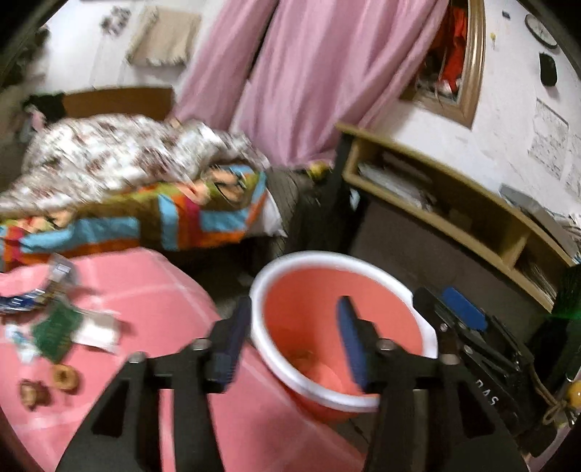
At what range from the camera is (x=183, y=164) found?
0.783m

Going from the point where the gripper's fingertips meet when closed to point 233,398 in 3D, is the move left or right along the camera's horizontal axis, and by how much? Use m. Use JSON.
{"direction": "left", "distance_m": 0.047}

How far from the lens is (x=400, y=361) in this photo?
2.63 inches

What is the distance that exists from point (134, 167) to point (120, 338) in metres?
0.690

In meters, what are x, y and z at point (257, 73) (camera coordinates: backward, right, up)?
(-1.047, -0.209, 1.037)

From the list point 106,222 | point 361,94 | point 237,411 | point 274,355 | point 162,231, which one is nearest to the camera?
point 237,411

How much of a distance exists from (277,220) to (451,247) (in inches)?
27.80

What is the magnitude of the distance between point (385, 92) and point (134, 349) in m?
0.965

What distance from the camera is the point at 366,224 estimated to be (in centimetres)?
96.4

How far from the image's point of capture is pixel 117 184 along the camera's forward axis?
1.759 ft

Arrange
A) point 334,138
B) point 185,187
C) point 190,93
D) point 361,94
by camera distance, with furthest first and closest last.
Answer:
point 190,93 → point 334,138 → point 361,94 → point 185,187

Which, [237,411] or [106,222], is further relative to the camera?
[106,222]

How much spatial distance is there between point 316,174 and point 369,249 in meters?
0.453

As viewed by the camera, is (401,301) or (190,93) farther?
(190,93)

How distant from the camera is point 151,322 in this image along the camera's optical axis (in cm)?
17.1

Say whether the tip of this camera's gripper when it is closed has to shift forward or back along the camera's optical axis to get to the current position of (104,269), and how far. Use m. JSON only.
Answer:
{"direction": "forward", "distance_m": 0.068}

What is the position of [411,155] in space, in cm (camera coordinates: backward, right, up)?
(-45.1, 28.9, 21.7)

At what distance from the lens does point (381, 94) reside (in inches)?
25.81

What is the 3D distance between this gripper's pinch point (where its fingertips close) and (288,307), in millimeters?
260

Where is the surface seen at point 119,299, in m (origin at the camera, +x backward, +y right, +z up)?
(-0.173, -0.176, -0.056)

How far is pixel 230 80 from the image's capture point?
1.122 meters

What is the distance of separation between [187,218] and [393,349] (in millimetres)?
623

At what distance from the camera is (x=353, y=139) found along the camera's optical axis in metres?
0.557

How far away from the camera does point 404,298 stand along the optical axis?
35.0 cm

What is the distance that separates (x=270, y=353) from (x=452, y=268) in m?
0.876

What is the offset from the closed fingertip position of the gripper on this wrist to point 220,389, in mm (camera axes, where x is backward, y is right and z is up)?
(67, -25, -16)

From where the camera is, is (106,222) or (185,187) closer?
(106,222)
